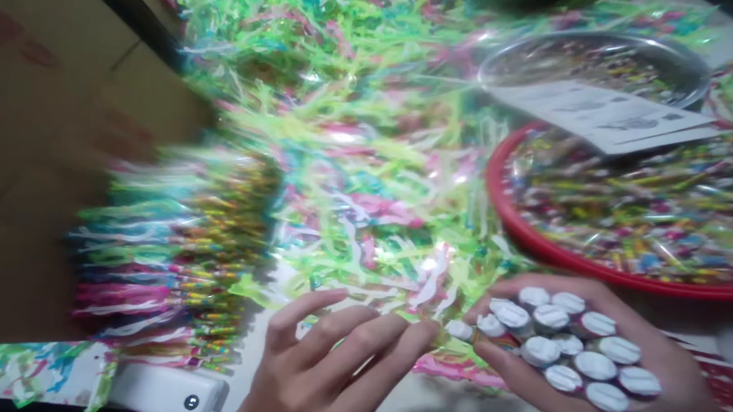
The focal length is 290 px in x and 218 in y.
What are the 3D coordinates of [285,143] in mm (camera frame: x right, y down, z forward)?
(-175, -174, 614)

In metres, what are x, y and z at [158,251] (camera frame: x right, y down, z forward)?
(-0.300, 0.087, 0.386)

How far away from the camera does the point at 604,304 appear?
0.141 metres

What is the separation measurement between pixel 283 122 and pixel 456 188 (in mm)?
422

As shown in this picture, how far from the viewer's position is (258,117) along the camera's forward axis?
643 millimetres

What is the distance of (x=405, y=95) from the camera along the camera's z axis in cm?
57.0

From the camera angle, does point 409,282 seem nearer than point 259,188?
Yes

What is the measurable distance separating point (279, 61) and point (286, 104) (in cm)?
12.0

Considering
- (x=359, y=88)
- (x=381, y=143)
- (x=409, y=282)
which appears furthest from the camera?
(x=359, y=88)

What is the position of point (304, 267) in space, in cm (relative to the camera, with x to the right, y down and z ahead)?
(-10.1, 13.2, 44.8)

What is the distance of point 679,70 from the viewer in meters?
0.532

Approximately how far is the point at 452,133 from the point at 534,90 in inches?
6.87

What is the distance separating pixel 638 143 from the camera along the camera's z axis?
1.246ft

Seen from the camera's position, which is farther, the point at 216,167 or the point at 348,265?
the point at 216,167

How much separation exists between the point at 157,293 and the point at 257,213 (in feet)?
0.710

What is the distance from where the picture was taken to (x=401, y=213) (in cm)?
41.0

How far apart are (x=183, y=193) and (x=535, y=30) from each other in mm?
863

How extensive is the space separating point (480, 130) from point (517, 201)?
20.6cm

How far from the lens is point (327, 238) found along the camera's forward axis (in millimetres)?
458

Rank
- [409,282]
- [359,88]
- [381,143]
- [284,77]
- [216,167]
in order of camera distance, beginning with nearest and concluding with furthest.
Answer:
[409,282]
[216,167]
[381,143]
[359,88]
[284,77]

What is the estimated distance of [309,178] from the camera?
528 mm

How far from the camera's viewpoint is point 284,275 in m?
0.459

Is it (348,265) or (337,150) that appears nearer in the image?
(348,265)
